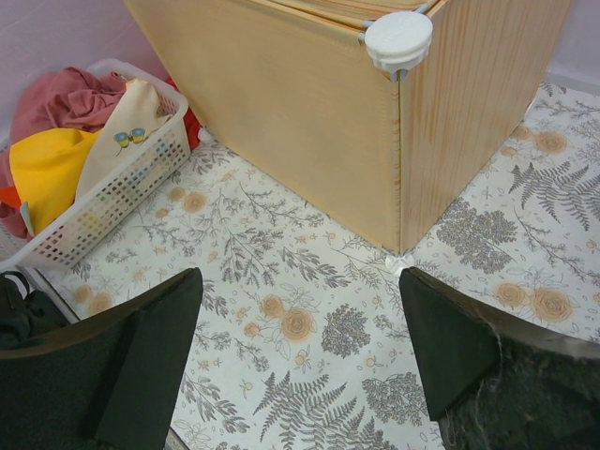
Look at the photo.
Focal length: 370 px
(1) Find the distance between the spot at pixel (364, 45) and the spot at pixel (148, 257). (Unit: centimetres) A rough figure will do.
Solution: ~45 cm
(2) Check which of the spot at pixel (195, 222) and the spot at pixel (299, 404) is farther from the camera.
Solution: That would be the spot at pixel (195, 222).
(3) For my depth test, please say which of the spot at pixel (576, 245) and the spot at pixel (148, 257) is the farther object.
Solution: The more distant is the spot at pixel (148, 257).
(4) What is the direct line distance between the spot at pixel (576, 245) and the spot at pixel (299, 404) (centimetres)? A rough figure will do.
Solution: My estimate is 37 cm.
